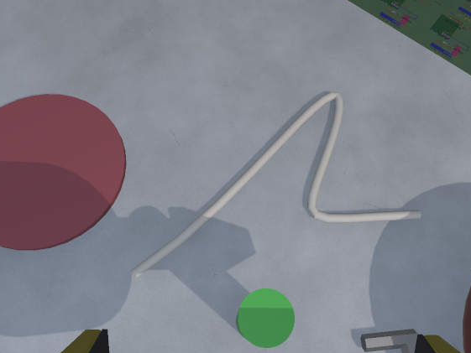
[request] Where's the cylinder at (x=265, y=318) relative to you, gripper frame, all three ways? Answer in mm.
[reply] right 1 millimetre, then up 7 millimetres, then forward 6 millimetres
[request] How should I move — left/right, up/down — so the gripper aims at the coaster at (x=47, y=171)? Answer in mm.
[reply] left 125 millimetres, then up 36 millimetres
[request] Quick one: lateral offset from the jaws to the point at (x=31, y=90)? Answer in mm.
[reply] left 147 millimetres
